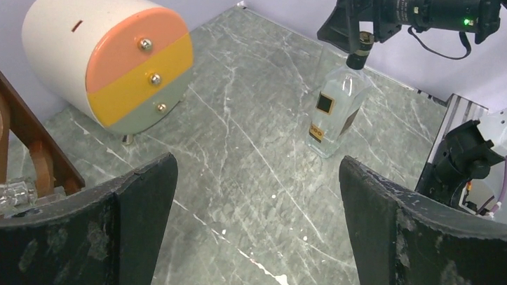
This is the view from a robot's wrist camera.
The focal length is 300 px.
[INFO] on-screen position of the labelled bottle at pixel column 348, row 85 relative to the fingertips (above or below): above
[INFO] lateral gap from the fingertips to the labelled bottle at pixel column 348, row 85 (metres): 0.13 right
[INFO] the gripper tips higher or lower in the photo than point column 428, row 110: lower
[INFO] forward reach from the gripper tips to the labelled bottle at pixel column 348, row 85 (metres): 0.29
